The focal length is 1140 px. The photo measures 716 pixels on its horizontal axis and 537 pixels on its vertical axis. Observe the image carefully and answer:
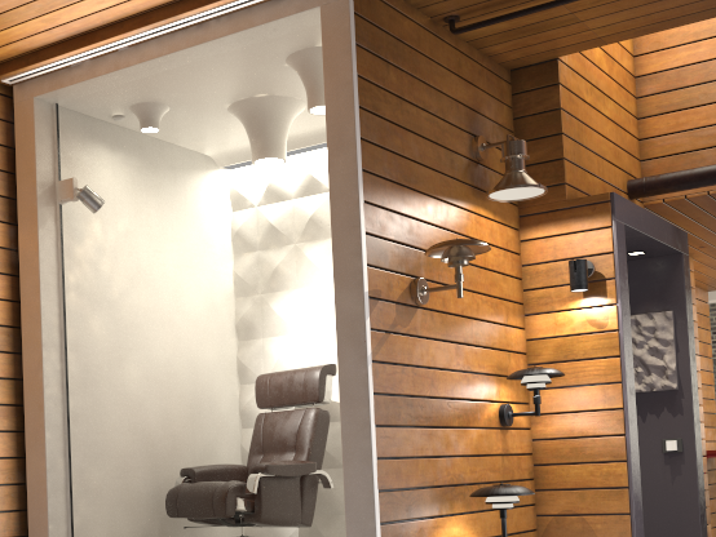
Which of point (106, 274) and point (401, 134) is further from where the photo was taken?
point (106, 274)

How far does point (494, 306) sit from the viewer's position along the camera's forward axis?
19.3 ft

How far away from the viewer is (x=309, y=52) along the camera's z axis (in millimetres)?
5507

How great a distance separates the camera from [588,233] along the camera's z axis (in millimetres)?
6121

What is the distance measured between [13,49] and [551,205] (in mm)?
2860

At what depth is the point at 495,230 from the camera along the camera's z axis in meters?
6.03

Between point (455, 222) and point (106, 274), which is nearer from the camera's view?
point (455, 222)

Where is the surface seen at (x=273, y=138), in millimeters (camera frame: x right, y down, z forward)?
(-453, -683, 6192)

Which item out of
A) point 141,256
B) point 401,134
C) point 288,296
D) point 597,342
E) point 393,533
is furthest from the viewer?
point 288,296

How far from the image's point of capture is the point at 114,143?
6370 millimetres

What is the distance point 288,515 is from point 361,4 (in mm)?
2530

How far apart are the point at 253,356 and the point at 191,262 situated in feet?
2.31

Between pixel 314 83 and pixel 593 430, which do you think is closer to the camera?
pixel 314 83

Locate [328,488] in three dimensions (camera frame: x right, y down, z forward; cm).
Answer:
(-15, 118, 605)

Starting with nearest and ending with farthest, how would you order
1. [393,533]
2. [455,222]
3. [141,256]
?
[393,533] < [455,222] < [141,256]

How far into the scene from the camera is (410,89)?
17.6 feet

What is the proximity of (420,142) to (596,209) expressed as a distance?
48.2 inches

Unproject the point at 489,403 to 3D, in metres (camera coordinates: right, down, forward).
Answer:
(0.65, 0.67, 5.70)

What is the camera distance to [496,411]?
18.9ft

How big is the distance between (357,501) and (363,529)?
119mm

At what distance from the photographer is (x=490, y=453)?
5.64 metres

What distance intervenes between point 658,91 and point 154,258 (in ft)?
10.9

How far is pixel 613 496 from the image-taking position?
586 centimetres
